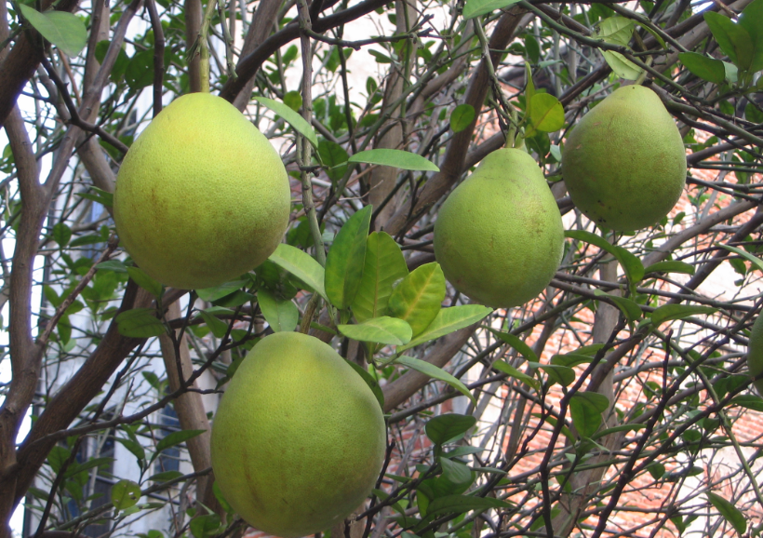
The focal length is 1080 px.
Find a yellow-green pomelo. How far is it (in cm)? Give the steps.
Pixel: (297, 437)
Edges: (295, 537), (299, 332)
Apparent span = sqrt((299 - 295)^2 + (537 - 332)^2) = 205 px
Real span: about 17.0 cm
Depth = focal length * real span / apparent span = 1080 * 17.0 / 205 = 89.6 cm
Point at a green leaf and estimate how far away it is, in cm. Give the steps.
Pixel: (347, 259)
Edges: (335, 305), (366, 206)
Apparent span = sqrt((366 - 335)^2 + (305 - 206)^2) = 104 px
Real span: about 9.2 cm
Depth = focal length * real span / apparent span = 1080 * 9.2 / 104 = 95.5 cm
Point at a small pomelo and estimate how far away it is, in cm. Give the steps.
Pixel: (201, 195)
Edges: (190, 287), (212, 95)
Apparent span = sqrt((212 - 190)^2 + (287 - 95)^2) = 193 px
Real span: about 15.7 cm
Depth = focal length * real span / apparent span = 1080 * 15.7 / 193 = 87.9 cm
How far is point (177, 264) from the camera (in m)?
0.868
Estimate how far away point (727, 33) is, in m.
1.181
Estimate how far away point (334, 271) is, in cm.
94.8
